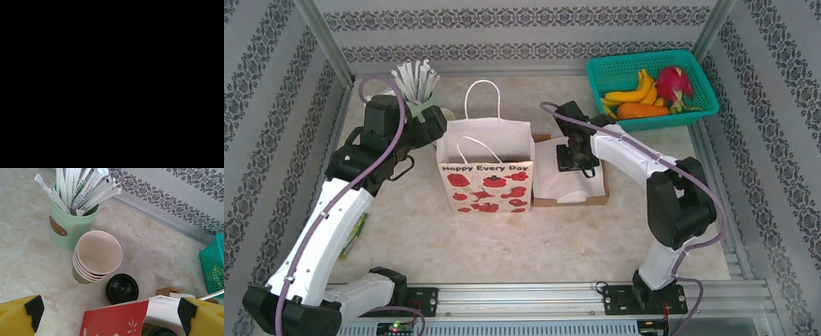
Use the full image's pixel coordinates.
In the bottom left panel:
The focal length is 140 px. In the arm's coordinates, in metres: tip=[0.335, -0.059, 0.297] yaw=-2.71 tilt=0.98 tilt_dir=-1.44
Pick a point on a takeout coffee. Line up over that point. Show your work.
Takeout coffee: pixel (122, 288)
Going straight down, the gripper lands at: (63, 315)
Offset right in the picture ~ 0.146 m
Offset up in the picture ~ 0.071 m
Picture right, in the arm's axes = (cos(yaw), sin(yaw)) = (cos(-2.71), sin(-2.71)) = (-0.908, -0.418)
Picture up, in the arm's axes = (-sin(yaw), cos(yaw)) = (0.418, -0.908)
Move = offset right * picture right + offset up * picture up = 0.146 * (-0.908, -0.418) + 0.071 * (0.418, -0.908) = (-0.103, -0.125) m
Target = tip + move = (0.335, -0.059) + (-0.103, -0.125) = (0.232, -0.184) m
Length of the move = sqrt((-0.103)**2 + (-0.125)**2) = 0.162 m
Lined up before the move (within 0.02 m)? 0.162 >= 0.02, so no
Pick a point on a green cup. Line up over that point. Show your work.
Green cup: pixel (68, 227)
Going straight down, the gripper lands at: (63, 315)
Offset right in the picture ~ -0.027 m, after correcting for the viewing angle (in raw pixels, the point is right of the landing spot)
Offset up in the picture ~ 0.170 m
Picture right, in the arm's axes = (cos(yaw), sin(yaw)) = (cos(-2.71), sin(-2.71)) = (-0.908, -0.418)
Picture up, in the arm's axes = (-sin(yaw), cos(yaw)) = (0.418, -0.908)
Move = offset right * picture right + offset up * picture up = -0.027 * (-0.908, -0.418) + 0.170 * (0.418, -0.908) = (0.096, -0.143) m
Target = tip + move = (0.335, -0.059) + (0.096, -0.143) = (0.431, -0.202) m
Length of the move = sqrt(0.096**2 + (-0.143)**2) = 0.172 m
Lined up before the move (within 0.02 m)? 0.172 >= 0.02, so no
